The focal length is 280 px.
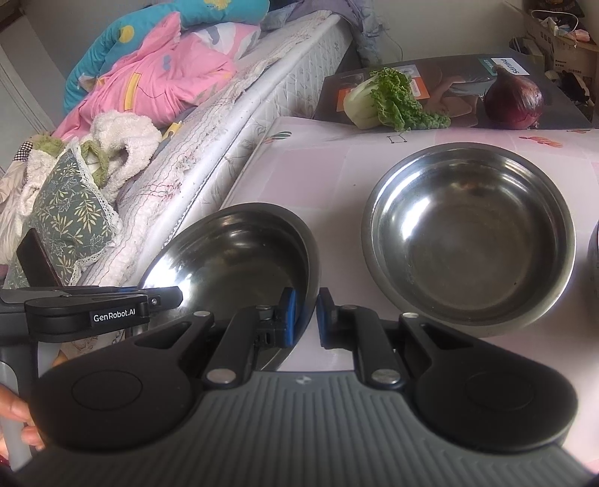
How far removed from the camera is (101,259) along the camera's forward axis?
0.32 m

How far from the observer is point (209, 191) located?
48.5 cm

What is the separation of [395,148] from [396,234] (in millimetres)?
139

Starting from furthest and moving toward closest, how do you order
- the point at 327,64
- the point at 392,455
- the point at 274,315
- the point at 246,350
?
the point at 327,64 > the point at 274,315 > the point at 246,350 > the point at 392,455

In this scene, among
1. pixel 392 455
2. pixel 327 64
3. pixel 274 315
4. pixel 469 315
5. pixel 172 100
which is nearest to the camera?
pixel 392 455

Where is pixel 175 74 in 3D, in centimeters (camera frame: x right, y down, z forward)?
(-32.6, -39.3, 57.9)

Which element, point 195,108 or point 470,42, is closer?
point 195,108

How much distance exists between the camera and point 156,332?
72mm

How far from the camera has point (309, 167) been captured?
0.35m

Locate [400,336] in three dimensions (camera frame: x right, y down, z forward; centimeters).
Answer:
(3.2, 3.6, 8.4)

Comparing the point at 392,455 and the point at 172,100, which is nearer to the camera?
the point at 392,455

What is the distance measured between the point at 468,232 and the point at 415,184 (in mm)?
63

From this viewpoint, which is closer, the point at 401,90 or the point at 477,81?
the point at 401,90

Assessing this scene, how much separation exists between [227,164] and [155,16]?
0.59 metres

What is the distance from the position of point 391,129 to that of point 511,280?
0.28 meters

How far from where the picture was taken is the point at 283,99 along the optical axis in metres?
0.69

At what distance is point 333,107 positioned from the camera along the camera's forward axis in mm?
529

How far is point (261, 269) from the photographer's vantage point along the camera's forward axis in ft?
0.67

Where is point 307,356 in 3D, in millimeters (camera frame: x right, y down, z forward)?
(3, 102, 207)

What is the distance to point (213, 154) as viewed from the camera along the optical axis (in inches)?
18.52

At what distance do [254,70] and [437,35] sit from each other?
1.26 metres

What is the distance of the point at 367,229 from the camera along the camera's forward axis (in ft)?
0.67

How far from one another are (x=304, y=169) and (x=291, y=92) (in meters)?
0.48
